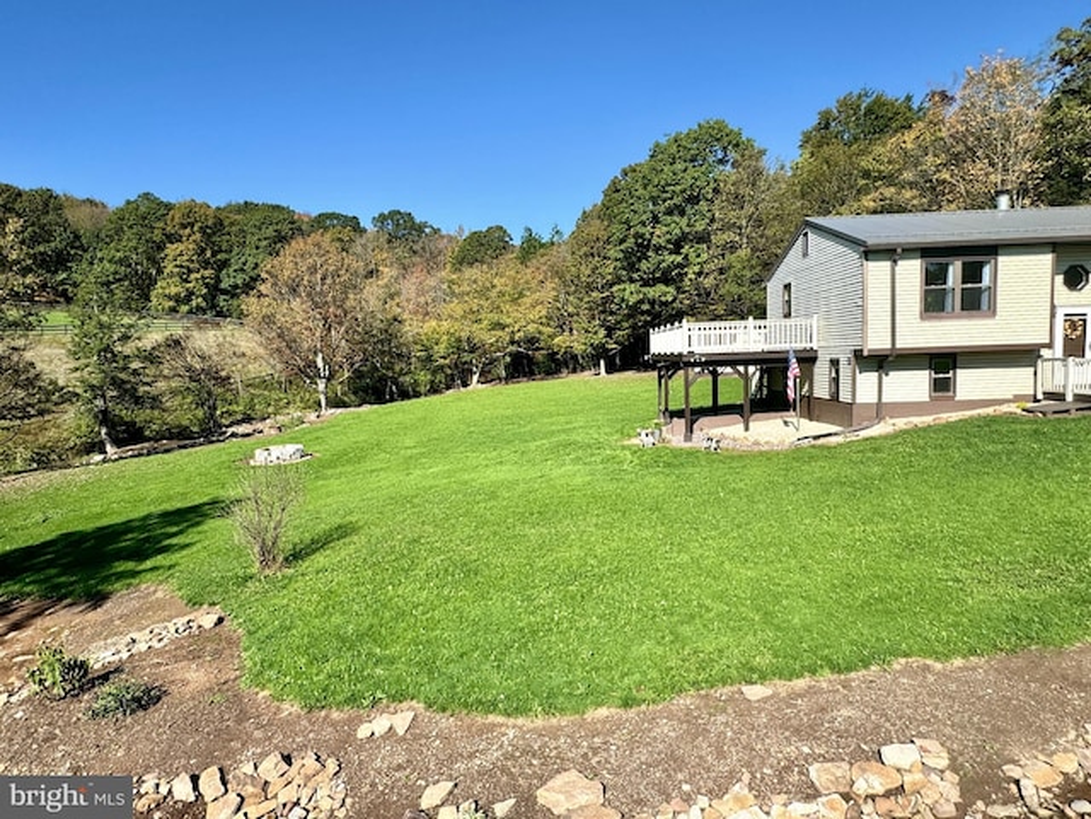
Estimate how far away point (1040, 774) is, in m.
4.020
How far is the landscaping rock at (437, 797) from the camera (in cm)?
414.5
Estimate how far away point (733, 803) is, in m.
3.936
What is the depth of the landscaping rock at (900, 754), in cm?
419.1
